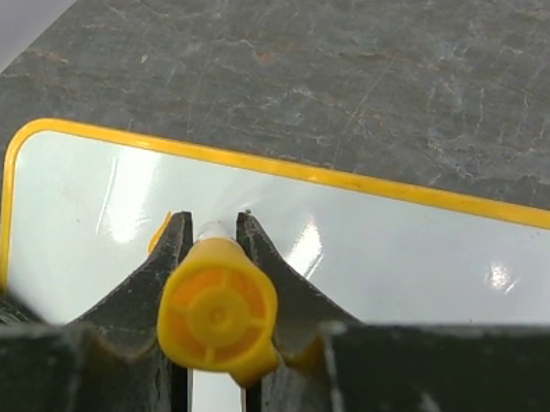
**Question:** Which has the lower depth value, the orange marker near (x=218, y=314) or the spot at pixel (x=513, y=45)?
**Answer:** orange marker near (x=218, y=314)

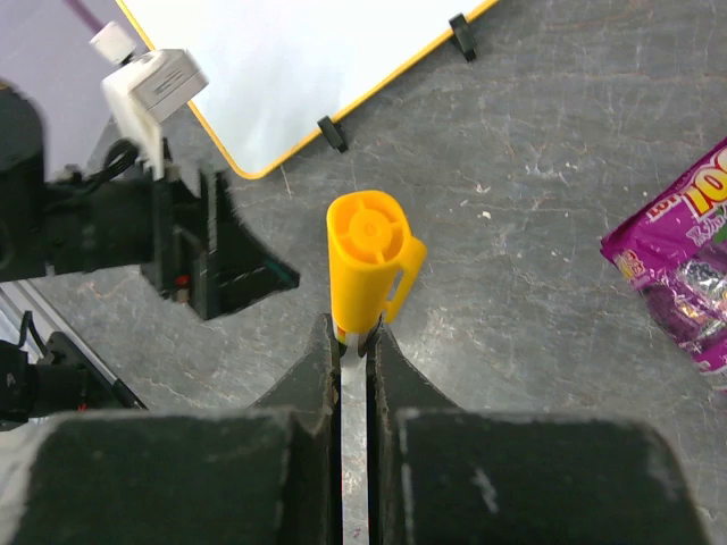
**Question:** Which has the lower depth value, the board near (x=307, y=68) or the marker near (x=369, y=256)?
**Answer:** marker

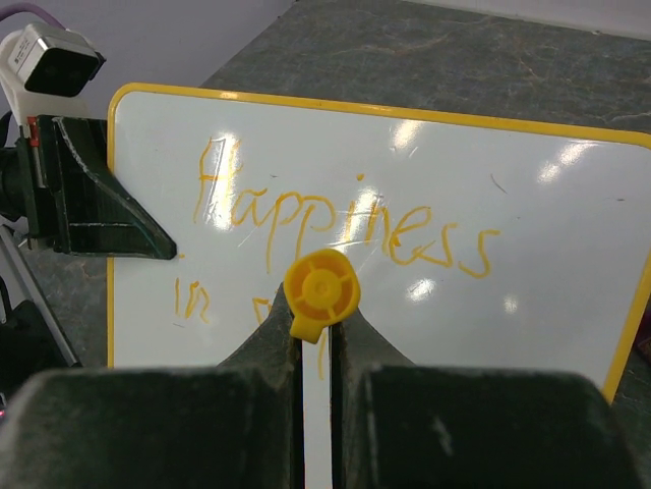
**Question:** Which has the lower depth value, the spot at pixel (x=192, y=212) or the orange marker near (x=320, y=293)?
**Answer:** orange marker near (x=320, y=293)

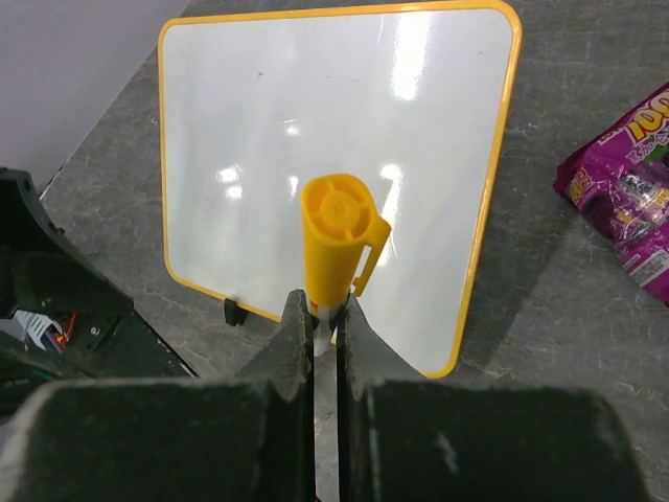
**Question:** Which has the lower depth value, the spot at pixel (x=91, y=242) or the spot at pixel (x=95, y=45)?
**Answer:** spot at pixel (x=91, y=242)

